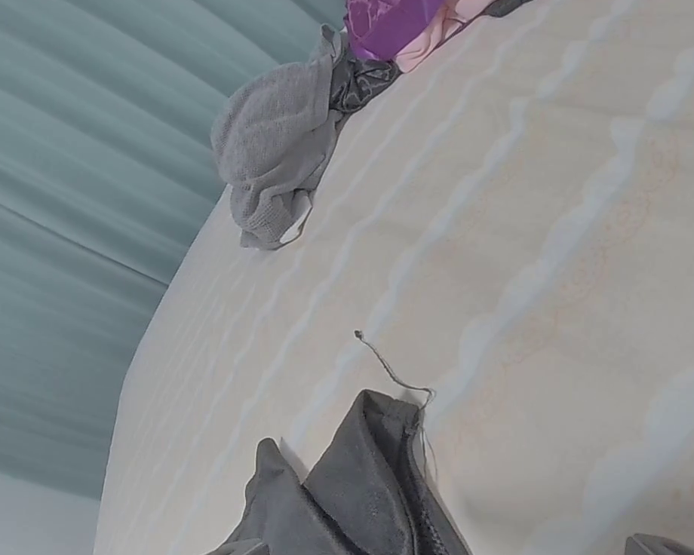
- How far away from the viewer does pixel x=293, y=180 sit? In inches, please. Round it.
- 17 in
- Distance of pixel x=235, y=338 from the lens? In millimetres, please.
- 412 mm
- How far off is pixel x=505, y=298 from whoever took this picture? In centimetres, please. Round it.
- 15 cm
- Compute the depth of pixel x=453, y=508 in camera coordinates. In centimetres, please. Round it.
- 12 cm
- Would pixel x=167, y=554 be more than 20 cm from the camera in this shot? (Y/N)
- Y
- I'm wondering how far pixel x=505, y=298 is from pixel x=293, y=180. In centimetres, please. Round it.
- 32 cm
